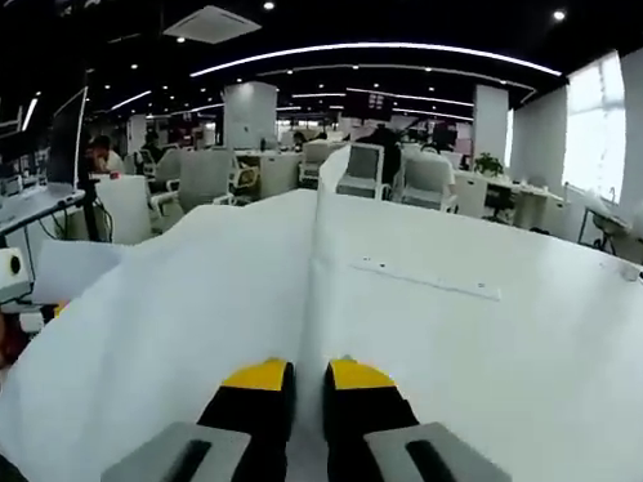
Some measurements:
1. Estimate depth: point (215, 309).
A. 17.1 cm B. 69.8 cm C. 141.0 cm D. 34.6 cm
D
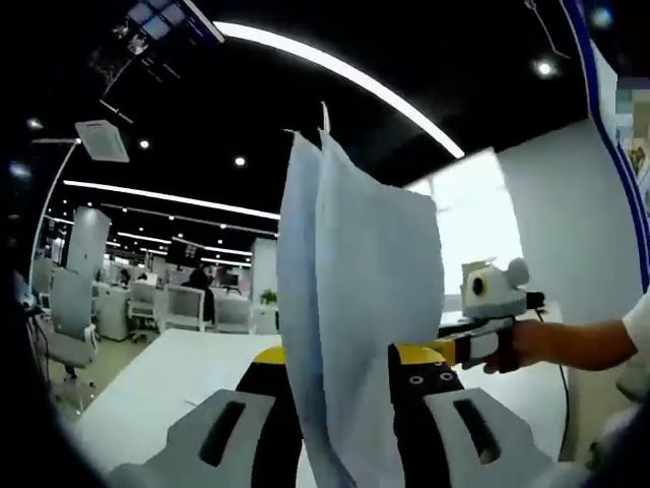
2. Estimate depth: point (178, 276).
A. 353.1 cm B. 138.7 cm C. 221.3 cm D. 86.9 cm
C
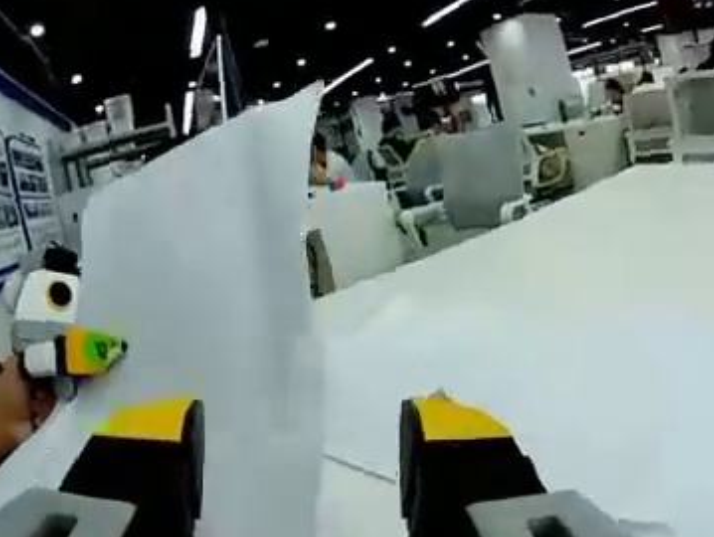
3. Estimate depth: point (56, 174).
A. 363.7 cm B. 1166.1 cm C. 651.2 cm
A
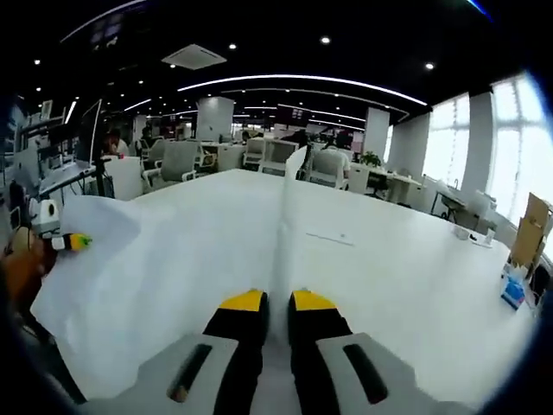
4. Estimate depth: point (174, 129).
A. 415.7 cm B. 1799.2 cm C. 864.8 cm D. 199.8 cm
A
